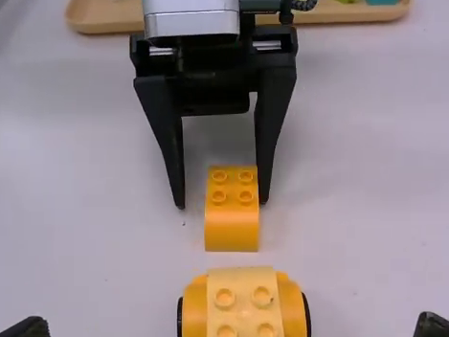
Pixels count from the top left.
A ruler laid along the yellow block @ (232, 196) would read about 2 inches.
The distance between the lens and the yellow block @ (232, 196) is 9 inches.
